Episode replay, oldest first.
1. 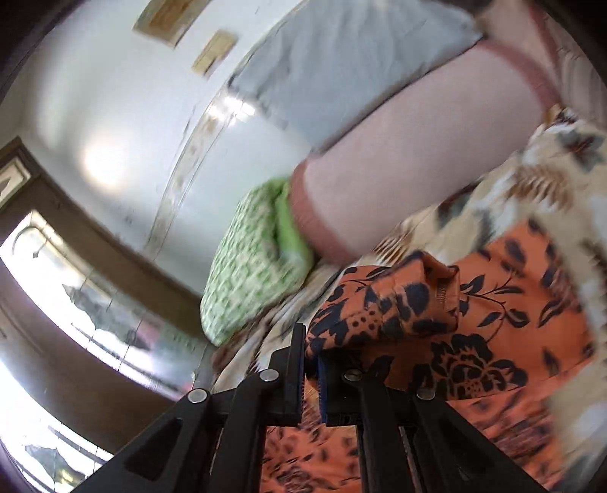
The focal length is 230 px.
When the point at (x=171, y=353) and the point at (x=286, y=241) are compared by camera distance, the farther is the point at (x=171, y=353).
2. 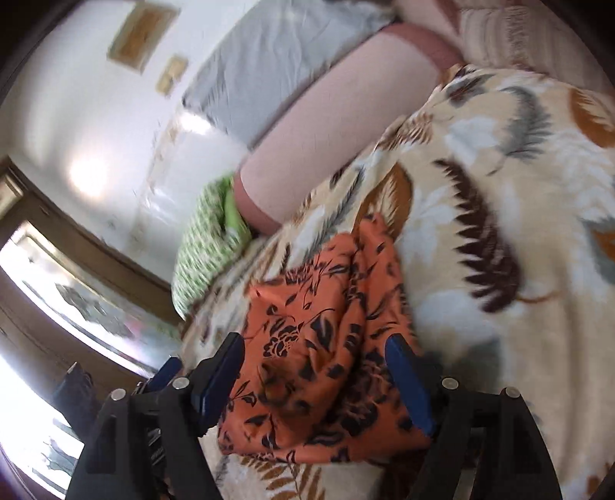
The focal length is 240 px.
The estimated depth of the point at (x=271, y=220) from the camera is 68.1 cm.
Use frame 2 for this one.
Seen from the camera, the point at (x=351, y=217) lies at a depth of 37.1 cm.
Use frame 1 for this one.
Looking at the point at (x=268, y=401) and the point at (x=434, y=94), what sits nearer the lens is the point at (x=268, y=401).
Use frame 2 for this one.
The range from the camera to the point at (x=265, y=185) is 62.6 cm.
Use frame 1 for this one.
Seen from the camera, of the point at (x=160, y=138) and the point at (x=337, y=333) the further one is the point at (x=160, y=138).
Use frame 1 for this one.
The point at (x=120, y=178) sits 81.3 cm from the camera.
